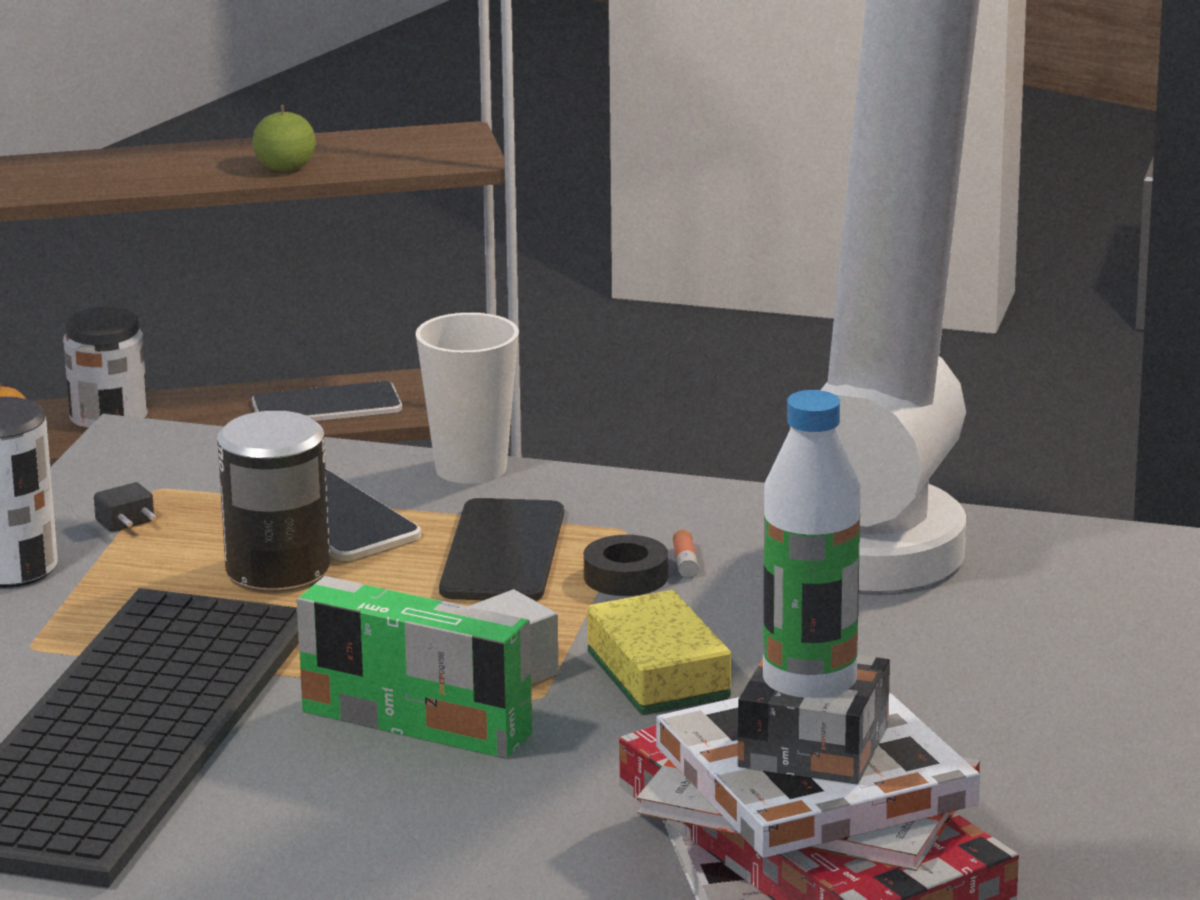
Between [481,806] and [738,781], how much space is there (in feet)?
0.73

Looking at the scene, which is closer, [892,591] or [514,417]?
[892,591]

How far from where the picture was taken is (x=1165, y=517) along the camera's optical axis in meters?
3.64

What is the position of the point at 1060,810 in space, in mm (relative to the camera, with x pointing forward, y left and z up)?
(2253, -286, -224)

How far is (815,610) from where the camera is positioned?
208.2cm

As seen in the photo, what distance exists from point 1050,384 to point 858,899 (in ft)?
9.41

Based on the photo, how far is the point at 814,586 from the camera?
2.08 m

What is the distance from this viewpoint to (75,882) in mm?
2187

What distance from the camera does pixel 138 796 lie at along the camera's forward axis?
2.25m

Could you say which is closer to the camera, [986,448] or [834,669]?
[834,669]

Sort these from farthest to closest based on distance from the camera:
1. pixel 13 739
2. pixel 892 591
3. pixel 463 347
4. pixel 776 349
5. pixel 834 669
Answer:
pixel 776 349, pixel 463 347, pixel 892 591, pixel 13 739, pixel 834 669

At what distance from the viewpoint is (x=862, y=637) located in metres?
2.47

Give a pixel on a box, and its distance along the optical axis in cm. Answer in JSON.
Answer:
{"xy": [815, 726], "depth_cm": 209.8}

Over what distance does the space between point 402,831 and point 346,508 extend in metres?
0.45

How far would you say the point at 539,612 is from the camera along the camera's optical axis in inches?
94.65

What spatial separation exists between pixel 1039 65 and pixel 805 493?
157.88 inches

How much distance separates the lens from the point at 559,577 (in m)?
2.56

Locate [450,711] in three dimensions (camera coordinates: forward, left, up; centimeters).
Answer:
(232.5, 9.6, -16.8)
